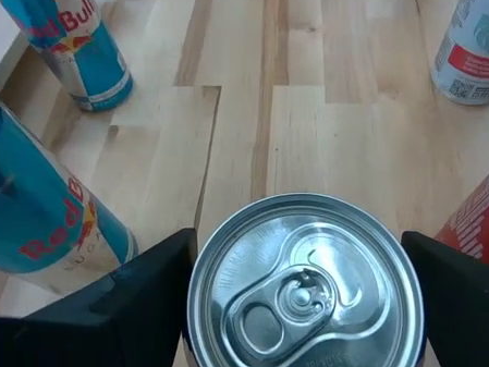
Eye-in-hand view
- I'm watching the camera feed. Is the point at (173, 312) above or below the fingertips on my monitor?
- Below.
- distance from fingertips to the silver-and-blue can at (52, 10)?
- 22.0 cm.
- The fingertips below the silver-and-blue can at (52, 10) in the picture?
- Yes.
